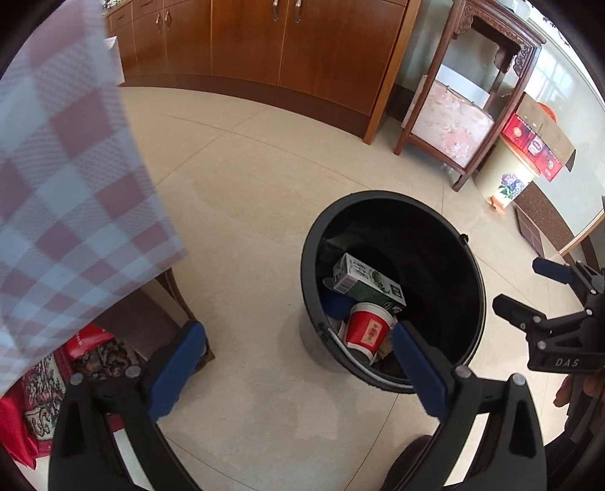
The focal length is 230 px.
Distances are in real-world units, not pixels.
- measured distance the spot at 295,191 to the spot at 355,443: 59.6 cm
- measured distance the spot at 415,320 to the spot at 292,356: 22.8 cm
- measured distance the spot at 376,217 to the spot at 384,267: 12.4 cm
- the spot at 376,217 vs the spot at 415,320 nearer camera: the spot at 376,217
- larger camera distance the spot at 292,356 or the spot at 295,191: the spot at 295,191
